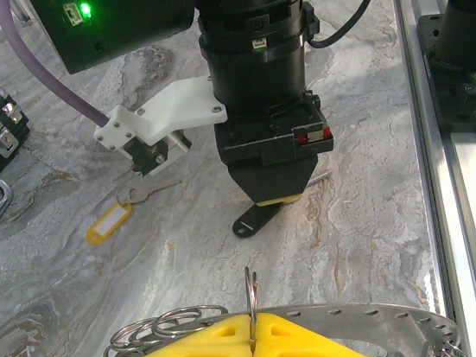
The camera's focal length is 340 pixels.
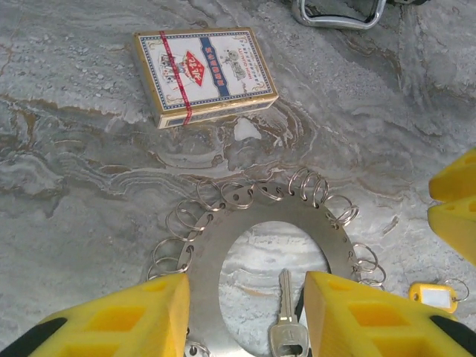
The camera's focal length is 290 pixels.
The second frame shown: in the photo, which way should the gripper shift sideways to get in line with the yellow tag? right
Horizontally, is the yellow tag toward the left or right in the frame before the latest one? left
